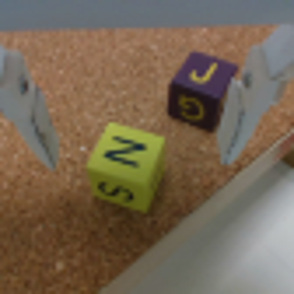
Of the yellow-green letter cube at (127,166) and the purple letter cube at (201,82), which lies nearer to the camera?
The yellow-green letter cube.
